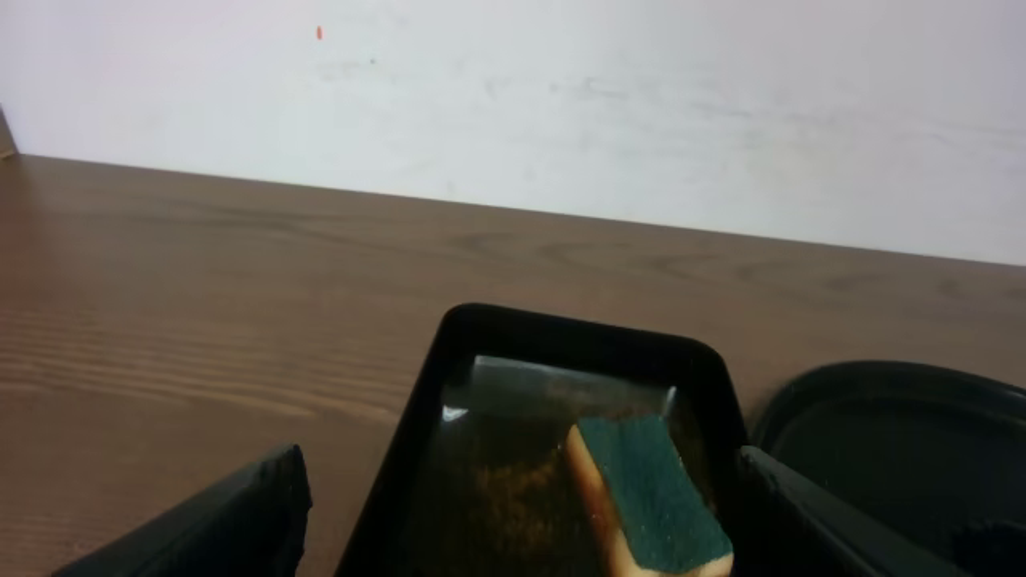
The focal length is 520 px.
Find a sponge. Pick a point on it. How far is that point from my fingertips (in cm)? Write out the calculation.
Where the fingertips would meet: pixel (510, 474), depth ≈ 9.5 cm
Sponge: pixel (661, 536), depth ≈ 23.7 cm
Forward = object depth - fingertip depth = 23.7 - 9.5 = 14.2 cm
Right of the fingertips ≈ 6.7 cm
Down from the fingertips ≈ 7.9 cm
Straight-line distance = √(forward² + right² + down²) = √(14.2² + 6.7² + 7.9²) = 17.6 cm
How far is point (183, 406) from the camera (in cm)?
30.6
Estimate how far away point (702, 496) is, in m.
0.293
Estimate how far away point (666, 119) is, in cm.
54.3
